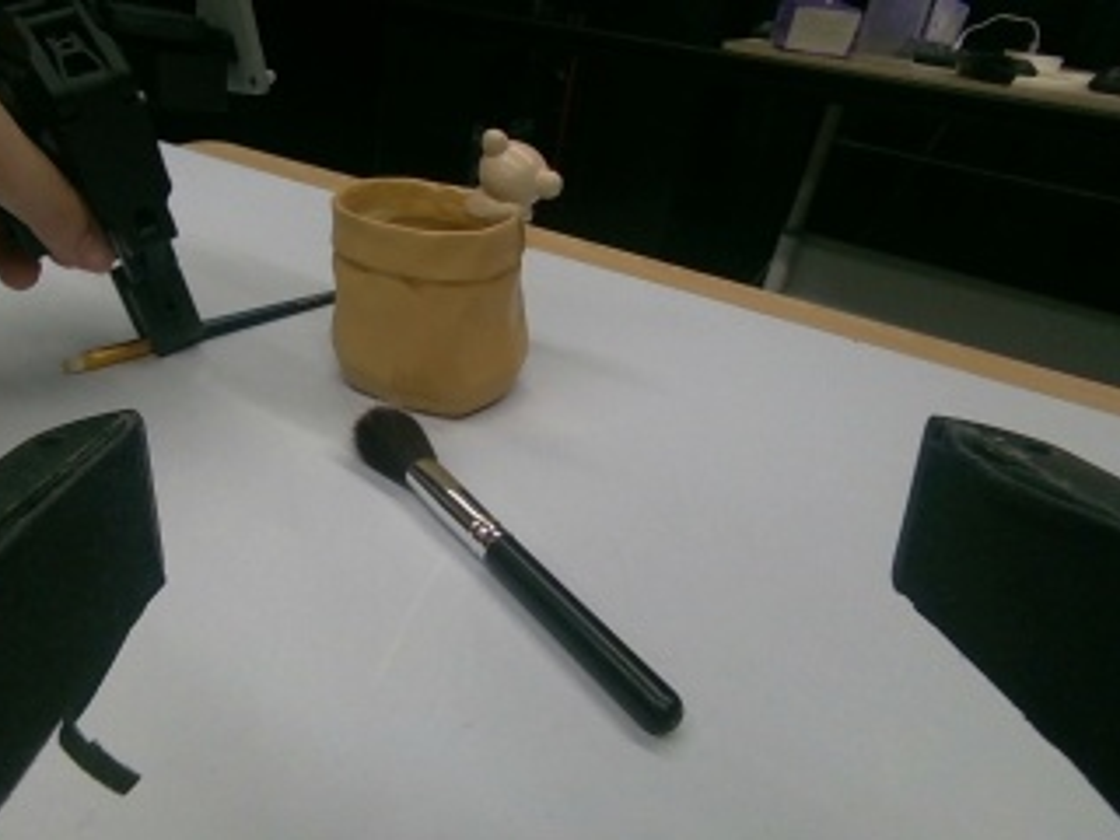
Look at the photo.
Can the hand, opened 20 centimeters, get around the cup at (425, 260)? Yes.
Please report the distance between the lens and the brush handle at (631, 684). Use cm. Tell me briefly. The brush handle at (631, 684) lies at roughly 19.4 centimeters from the camera.
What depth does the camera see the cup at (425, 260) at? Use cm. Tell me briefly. The camera sees the cup at (425, 260) at a depth of 27.9 centimeters.
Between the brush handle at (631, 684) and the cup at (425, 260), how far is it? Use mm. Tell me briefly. The distance of the cup at (425, 260) from the brush handle at (631, 684) is about 162 millimeters.
